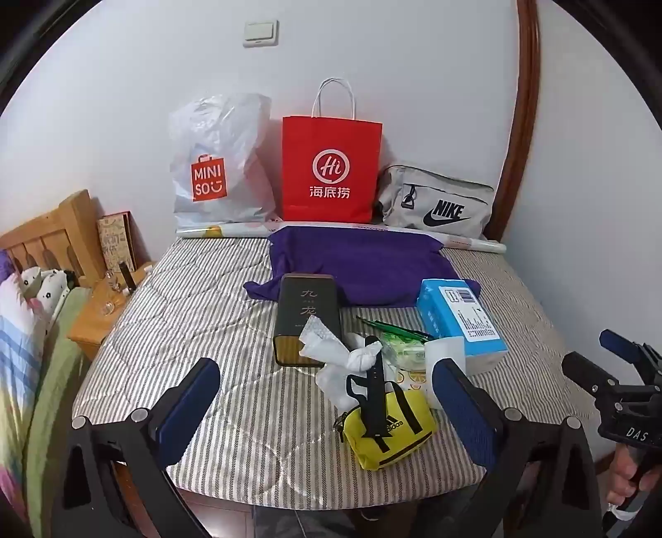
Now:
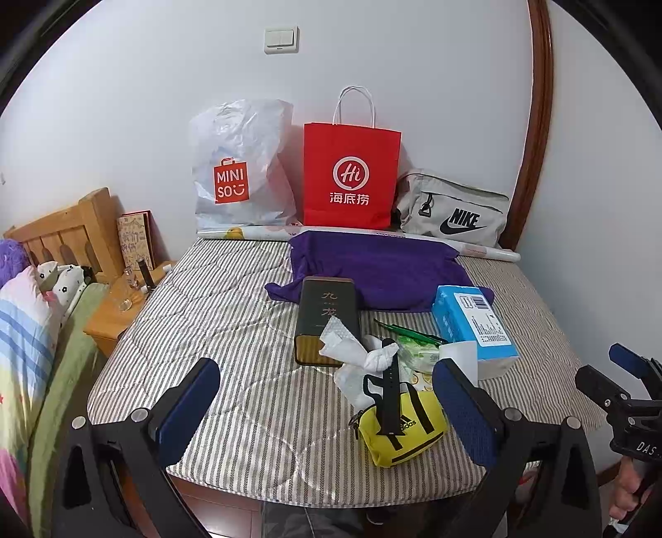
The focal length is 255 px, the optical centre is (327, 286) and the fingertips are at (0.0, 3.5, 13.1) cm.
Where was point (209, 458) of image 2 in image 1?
[193, 465]
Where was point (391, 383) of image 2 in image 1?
[376, 383]
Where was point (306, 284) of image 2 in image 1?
[285, 282]
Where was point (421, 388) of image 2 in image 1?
[407, 387]
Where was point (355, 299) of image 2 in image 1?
[336, 296]
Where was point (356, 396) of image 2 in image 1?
[339, 397]
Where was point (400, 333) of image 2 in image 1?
[384, 330]
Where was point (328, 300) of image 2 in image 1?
[308, 298]
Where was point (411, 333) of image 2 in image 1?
[395, 329]
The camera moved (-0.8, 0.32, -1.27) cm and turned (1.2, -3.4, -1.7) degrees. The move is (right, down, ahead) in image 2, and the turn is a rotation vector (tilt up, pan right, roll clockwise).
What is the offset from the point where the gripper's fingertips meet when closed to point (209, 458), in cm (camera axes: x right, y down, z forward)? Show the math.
Same point in image 1: (193, 465)
Lens distortion: too large to triangulate
Depth ≈ 21.3 cm
Right of the camera ≈ -13.1 cm
Down from the camera ≈ 19.1 cm
Offset = (right, down, depth) − fingertips = (-13.1, 19.1, 21.3) − (0.0, 3.5, 13.1) = (-13.1, 15.6, 8.2) cm
Between the fingers? no
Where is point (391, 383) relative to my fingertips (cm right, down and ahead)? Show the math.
Same point in image 1: (376, 383)
Lens distortion: small
With the camera's turn undone = (376, 383) rotated by (-1.2, 3.4, 1.7) degrees = (389, 392)
Shift in y = 392 − 383 = 9 px, too small to triangulate
Depth ≈ 28.0 cm
Right of the camera ≈ 7.6 cm
Down from the camera ≈ 11.5 cm
Offset = (right, down, depth) − fingertips = (7.6, 11.5, 28.0) − (0.0, 3.5, 13.1) = (7.6, 8.0, 14.9) cm
Between the fingers? no
